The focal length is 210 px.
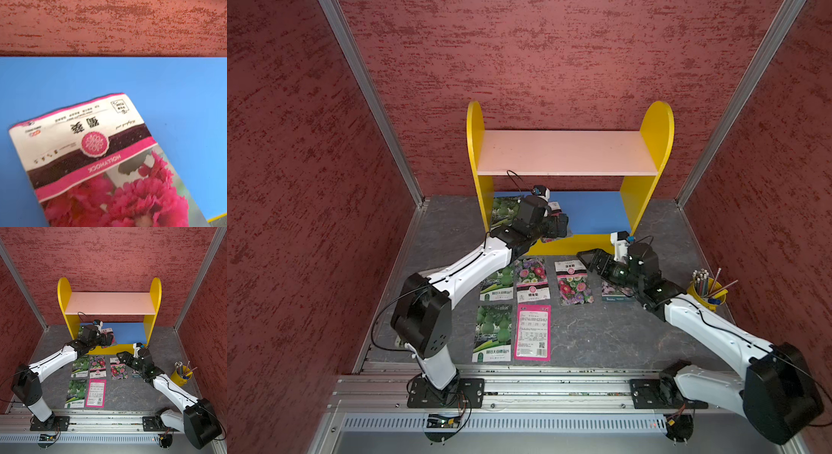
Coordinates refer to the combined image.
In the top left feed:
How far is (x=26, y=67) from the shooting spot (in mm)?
250

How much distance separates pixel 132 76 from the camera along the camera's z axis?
0.260 metres

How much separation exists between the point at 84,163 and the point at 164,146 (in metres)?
0.079

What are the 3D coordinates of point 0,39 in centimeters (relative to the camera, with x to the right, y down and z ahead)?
(-16.4, -10.4, 40.0)

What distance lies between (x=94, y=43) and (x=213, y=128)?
10.98 inches

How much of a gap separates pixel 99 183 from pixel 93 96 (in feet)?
0.296

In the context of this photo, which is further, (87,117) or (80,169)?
(87,117)

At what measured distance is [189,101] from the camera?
0.247m

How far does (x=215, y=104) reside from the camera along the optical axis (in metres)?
0.249

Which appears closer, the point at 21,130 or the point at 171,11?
the point at 21,130

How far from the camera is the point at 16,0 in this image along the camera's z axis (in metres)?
0.357

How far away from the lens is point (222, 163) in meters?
0.204

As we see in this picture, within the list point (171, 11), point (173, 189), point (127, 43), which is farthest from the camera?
point (127, 43)

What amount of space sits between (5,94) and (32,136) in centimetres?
5.0

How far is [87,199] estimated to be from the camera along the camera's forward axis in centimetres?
17.6

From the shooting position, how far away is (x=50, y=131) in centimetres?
20.8

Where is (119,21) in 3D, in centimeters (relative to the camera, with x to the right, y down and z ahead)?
(1.5, -14.9, 39.6)
